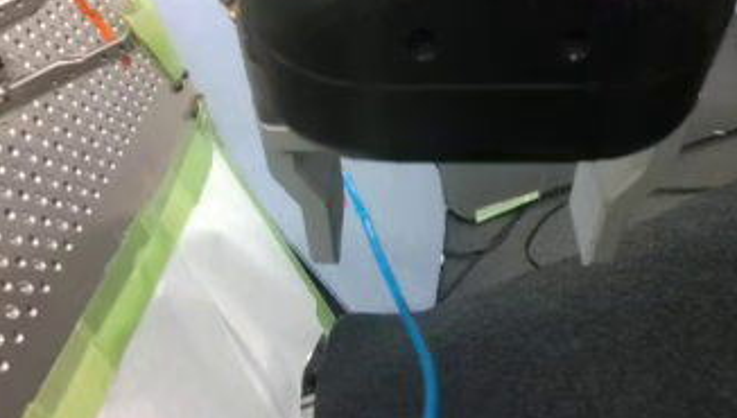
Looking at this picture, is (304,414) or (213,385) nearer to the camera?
(213,385)

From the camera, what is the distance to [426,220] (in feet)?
3.94

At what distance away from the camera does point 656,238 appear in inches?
30.80

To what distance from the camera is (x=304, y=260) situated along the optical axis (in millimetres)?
864

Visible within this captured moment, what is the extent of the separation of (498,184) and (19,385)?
100.9 cm

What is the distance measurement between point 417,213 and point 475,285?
6.23 inches

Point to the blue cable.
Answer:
(380, 258)

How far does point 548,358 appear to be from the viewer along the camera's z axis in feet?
2.32

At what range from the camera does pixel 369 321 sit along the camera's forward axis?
0.88 meters

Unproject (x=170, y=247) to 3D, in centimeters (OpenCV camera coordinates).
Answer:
(-15.7, 3.1, 55.7)

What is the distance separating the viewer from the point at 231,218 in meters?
0.70

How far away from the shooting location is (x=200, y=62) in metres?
0.78

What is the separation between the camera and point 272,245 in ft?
2.58

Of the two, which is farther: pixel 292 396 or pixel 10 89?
pixel 292 396

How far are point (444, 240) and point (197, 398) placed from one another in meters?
0.78

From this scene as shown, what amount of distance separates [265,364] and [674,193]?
0.75 m

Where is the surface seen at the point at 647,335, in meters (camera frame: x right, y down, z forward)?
(0.283, 0.128, 0.682)

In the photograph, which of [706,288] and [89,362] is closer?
[89,362]
